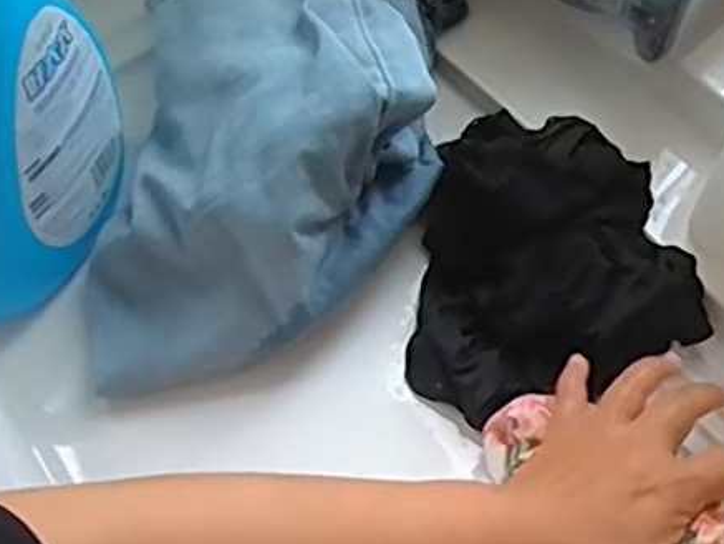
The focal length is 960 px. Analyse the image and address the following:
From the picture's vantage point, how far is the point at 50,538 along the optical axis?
0.327 meters

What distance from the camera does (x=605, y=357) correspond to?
1.767ft

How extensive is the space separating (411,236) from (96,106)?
0.688 feet

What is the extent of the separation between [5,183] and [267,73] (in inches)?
6.20

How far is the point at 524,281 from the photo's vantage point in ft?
1.799

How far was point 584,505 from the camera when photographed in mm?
443

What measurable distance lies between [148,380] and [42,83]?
0.579ft

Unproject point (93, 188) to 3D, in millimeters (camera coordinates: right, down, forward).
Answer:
(-164, -51, 580)

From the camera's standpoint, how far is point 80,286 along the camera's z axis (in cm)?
59.2

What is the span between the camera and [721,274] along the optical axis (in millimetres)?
583

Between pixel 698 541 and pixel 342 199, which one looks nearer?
pixel 698 541

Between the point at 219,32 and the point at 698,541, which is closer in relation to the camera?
the point at 698,541

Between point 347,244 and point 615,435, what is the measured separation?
0.185 metres

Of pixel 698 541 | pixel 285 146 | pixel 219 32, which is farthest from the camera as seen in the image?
pixel 219 32

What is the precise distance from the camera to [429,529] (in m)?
0.400

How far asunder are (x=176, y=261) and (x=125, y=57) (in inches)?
9.92

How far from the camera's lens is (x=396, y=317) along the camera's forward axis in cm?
59.6

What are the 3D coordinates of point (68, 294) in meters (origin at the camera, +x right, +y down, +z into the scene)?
(-0.185, 0.014, 0.598)

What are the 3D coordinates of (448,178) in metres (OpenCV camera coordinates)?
(0.051, -0.057, 0.576)

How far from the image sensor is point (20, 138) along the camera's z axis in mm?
503

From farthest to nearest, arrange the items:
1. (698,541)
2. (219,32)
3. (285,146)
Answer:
1. (219,32)
2. (285,146)
3. (698,541)

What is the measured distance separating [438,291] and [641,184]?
0.140 m
